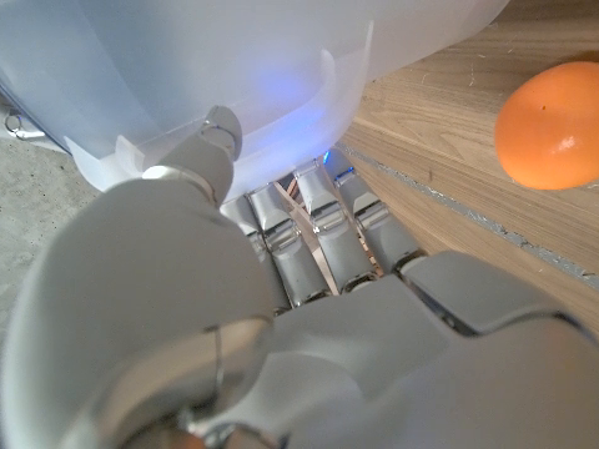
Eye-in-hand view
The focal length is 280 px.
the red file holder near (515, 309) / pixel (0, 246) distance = not in view
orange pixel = (569, 125)
